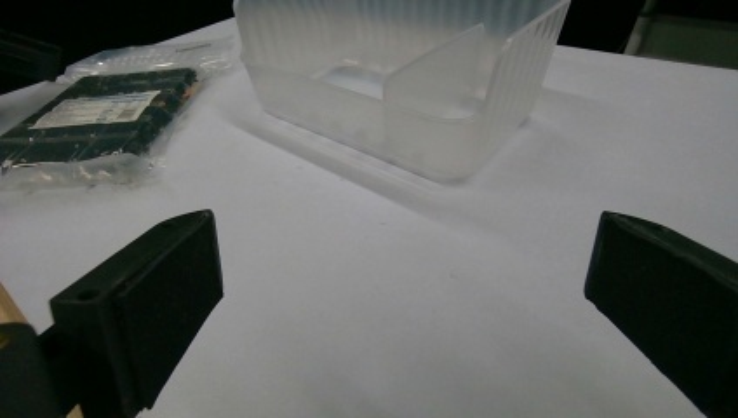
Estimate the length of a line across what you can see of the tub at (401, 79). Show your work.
Actual span ≈ 22.6 cm
Opposite edges: (256, 91), (538, 91)
Span in pixels = 538 - 256 = 282 px
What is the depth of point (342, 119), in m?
0.272
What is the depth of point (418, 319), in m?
0.179
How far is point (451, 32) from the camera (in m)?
0.325
